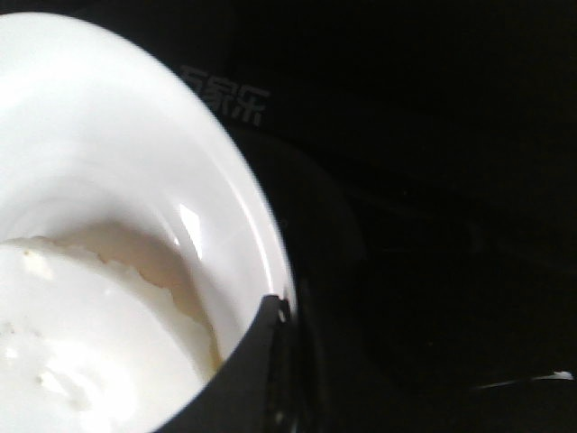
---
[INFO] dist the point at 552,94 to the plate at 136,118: 0.141 m
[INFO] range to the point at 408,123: 0.170 m
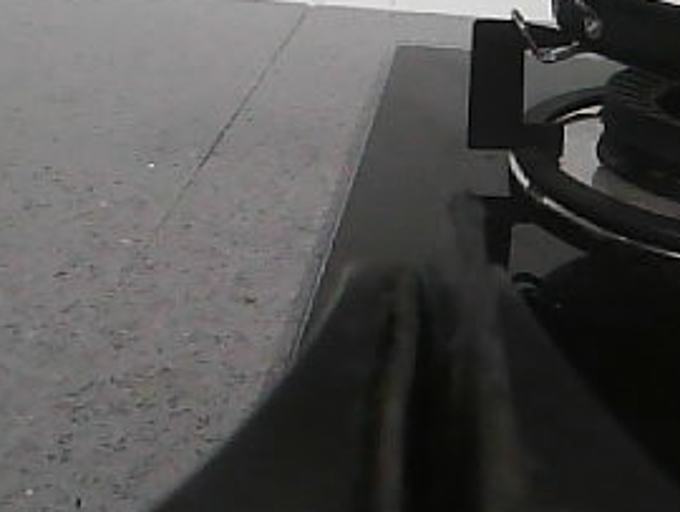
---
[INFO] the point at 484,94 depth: 0.448 m
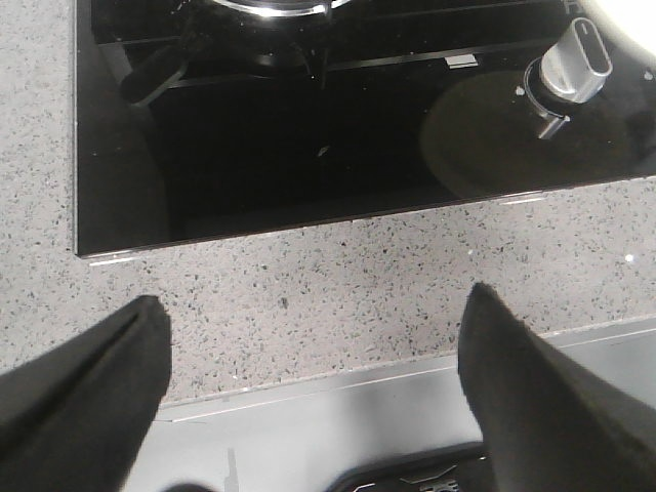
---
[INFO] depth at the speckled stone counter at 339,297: 0.282 m
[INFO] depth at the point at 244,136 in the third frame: 0.313 m
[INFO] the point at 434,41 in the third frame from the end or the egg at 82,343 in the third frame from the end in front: the egg at 82,343 in the third frame from the end
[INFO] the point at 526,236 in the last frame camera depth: 0.301 m
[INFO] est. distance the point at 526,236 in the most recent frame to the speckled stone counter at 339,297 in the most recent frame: 0.118 m
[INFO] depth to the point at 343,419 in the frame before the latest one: 0.093 m
